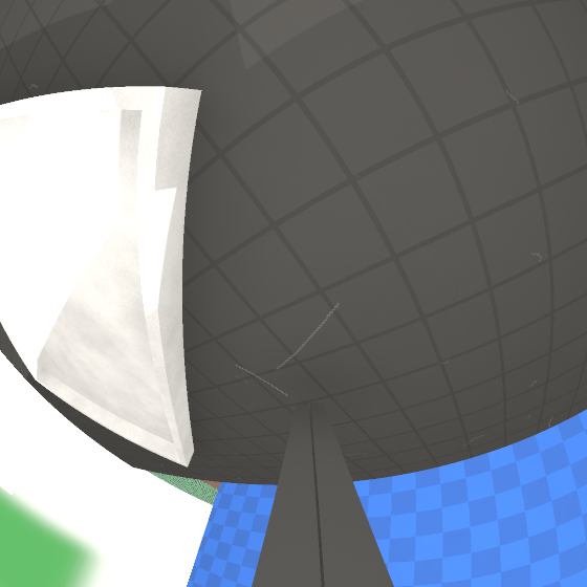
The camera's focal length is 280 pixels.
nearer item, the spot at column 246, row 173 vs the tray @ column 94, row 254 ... spot at column 246, row 173
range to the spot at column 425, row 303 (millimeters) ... 96
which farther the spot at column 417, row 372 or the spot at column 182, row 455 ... spot at column 182, row 455
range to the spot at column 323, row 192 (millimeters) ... 80
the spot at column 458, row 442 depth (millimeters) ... 152
